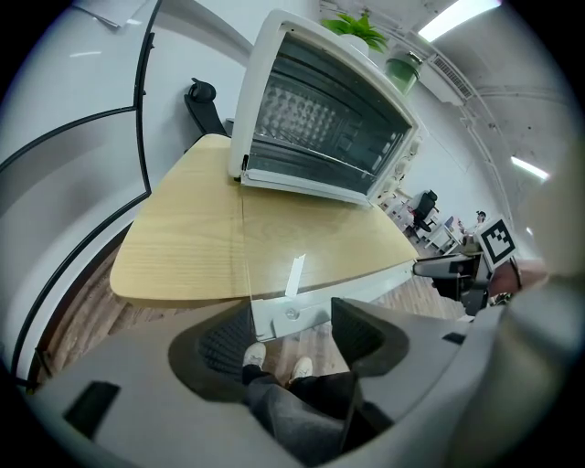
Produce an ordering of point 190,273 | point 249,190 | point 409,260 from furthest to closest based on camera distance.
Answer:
1. point 409,260
2. point 249,190
3. point 190,273

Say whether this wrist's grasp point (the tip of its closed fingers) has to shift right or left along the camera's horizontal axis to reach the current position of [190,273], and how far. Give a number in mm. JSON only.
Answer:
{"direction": "left", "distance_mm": 104}

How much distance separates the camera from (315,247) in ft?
0.636

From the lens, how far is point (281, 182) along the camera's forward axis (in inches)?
9.40

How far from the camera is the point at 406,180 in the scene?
2497mm

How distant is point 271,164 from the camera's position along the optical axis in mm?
231

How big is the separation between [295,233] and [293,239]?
0.040ft

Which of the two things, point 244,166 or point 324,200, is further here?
point 324,200

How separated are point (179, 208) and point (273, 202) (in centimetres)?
14.6

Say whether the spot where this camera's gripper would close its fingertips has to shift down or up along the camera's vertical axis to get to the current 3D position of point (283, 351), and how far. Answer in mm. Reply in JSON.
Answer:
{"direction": "down", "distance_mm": 604}

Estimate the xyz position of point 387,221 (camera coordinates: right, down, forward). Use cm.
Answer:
(29.9, -3.0, 37.6)

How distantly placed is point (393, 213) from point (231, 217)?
11.228ft

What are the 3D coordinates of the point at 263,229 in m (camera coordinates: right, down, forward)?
(-0.036, -0.002, 0.184)

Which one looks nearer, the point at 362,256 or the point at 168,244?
the point at 168,244

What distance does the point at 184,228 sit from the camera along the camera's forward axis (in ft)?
0.464

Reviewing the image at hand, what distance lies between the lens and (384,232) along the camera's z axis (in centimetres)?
31.3

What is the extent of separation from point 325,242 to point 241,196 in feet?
0.508

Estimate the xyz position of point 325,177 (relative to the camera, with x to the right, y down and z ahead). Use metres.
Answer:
(0.078, -0.117, 0.285)

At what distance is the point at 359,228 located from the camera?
0.275 meters

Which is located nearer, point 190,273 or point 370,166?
point 190,273

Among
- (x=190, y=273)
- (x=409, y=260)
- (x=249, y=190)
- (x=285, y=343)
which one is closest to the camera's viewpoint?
(x=190, y=273)

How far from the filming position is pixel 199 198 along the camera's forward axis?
0.602ft

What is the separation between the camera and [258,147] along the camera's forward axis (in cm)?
20.1

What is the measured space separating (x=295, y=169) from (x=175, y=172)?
0.773 feet

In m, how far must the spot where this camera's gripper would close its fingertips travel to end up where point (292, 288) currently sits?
0.031

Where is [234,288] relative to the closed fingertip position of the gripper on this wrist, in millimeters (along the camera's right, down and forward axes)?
(-61, 1, 10)

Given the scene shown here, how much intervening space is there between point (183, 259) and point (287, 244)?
0.122 m
